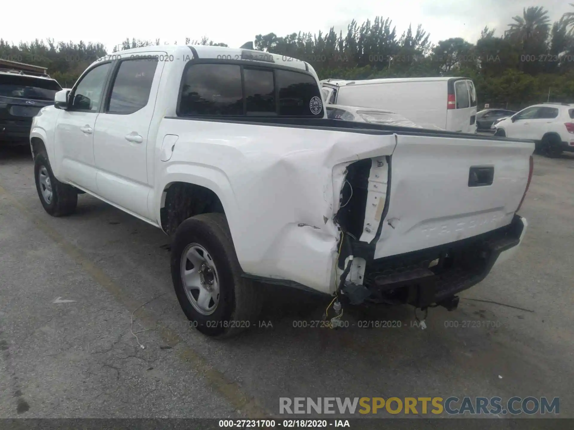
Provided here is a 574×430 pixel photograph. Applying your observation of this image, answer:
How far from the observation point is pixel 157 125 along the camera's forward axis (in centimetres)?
340

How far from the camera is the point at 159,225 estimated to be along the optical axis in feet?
11.6

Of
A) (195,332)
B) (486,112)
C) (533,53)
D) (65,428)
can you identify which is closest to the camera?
(65,428)

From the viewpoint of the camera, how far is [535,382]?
285 cm

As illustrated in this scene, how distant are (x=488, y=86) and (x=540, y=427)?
32.1 m

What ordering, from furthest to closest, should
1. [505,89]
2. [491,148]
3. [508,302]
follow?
1. [505,89]
2. [508,302]
3. [491,148]

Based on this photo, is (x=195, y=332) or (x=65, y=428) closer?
(x=65, y=428)

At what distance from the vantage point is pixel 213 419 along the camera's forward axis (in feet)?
7.97

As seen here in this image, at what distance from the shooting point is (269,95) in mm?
4047

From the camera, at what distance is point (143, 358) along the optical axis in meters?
2.92

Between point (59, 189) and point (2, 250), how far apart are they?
1116mm

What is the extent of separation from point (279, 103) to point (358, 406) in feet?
8.93

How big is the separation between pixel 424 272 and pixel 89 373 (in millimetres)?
2131

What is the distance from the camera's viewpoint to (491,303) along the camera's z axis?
3.92 metres

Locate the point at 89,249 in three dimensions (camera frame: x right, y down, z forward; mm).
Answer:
(-2148, 376, 4801)

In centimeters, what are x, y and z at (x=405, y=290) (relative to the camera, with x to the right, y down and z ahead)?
(69, 44, 254)

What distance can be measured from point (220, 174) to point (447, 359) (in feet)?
6.59

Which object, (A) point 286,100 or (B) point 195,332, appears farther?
(A) point 286,100

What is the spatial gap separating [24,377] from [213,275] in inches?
50.5

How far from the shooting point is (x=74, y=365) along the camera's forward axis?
2.82 m

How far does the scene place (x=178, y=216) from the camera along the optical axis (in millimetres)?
3439

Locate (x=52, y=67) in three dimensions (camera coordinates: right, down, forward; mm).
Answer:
(-19036, -12039, 35812)

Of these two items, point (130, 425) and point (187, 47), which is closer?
point (130, 425)
